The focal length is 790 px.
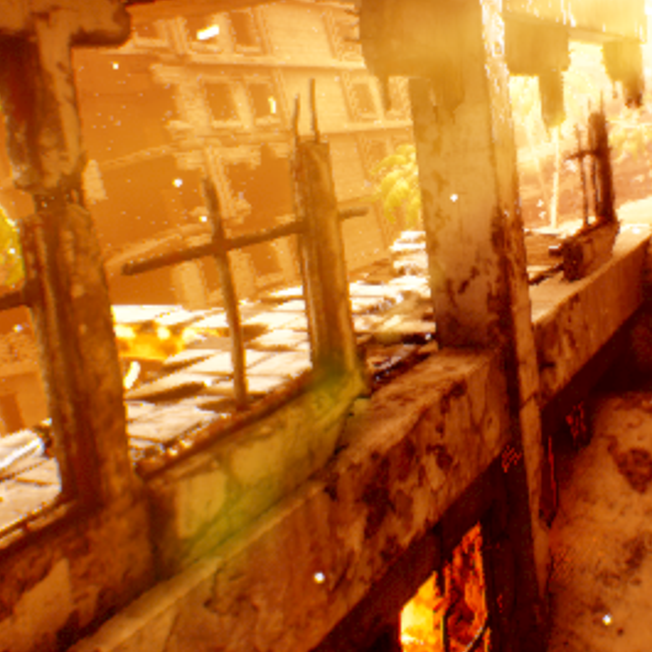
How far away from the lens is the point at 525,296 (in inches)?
216

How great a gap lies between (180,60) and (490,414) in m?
27.4

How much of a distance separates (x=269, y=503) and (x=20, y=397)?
97.7 ft

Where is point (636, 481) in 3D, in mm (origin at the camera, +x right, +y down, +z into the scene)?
(2750, 1349, 6800)

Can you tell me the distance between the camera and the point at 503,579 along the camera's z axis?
5692 mm

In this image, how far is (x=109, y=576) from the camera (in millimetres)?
3048

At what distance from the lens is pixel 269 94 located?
109ft

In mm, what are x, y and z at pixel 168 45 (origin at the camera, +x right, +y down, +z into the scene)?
(-5541, -10365, 29223)

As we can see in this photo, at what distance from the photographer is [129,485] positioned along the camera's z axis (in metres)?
3.08

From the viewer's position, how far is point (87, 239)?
2859 mm

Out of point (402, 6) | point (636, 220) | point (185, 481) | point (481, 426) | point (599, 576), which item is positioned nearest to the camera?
point (185, 481)

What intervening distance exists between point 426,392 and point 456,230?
48.9 inches

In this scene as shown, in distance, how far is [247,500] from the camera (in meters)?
3.52

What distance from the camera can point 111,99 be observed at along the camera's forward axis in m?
33.6

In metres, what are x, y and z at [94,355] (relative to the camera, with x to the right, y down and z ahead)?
(-0.74, 0.07, 2.92)

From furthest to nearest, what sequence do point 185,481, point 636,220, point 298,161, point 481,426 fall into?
point 636,220
point 481,426
point 298,161
point 185,481

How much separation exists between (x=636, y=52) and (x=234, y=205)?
23297 mm

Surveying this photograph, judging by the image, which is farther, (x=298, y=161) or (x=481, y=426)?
(x=481, y=426)

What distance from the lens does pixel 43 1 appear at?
8.67 ft

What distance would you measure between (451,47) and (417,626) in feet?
15.9

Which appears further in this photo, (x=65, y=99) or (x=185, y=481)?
(x=185, y=481)

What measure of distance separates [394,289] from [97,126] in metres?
27.6
